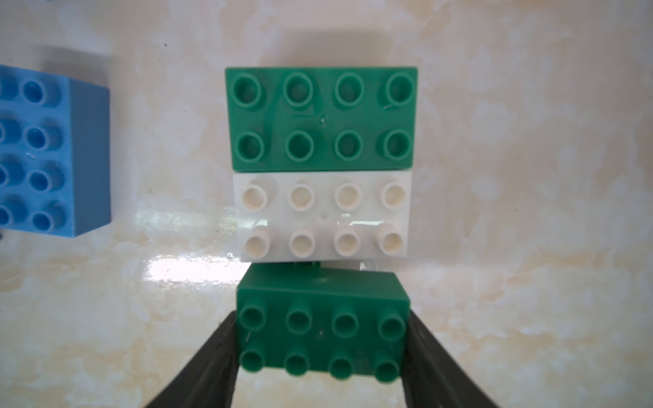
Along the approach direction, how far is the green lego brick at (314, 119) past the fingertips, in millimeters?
16
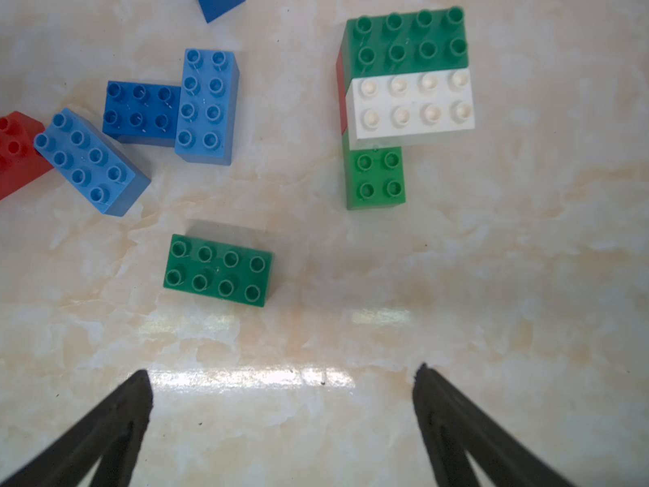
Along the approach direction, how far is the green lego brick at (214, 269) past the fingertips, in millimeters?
81
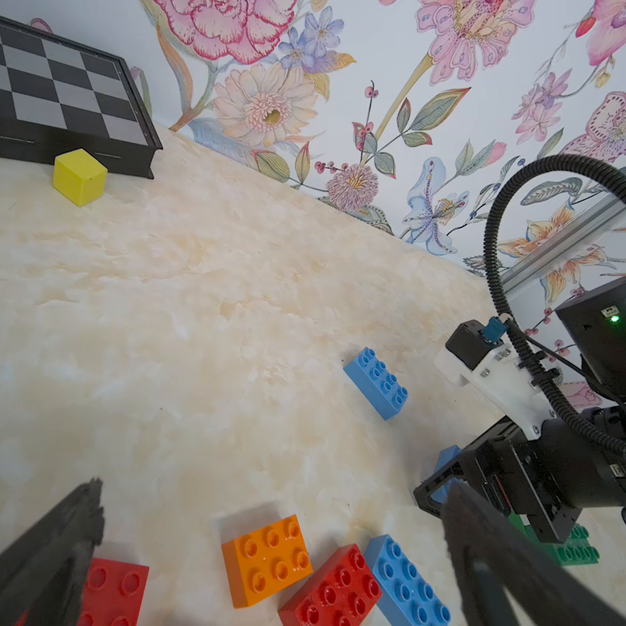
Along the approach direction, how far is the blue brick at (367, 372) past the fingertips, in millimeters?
223
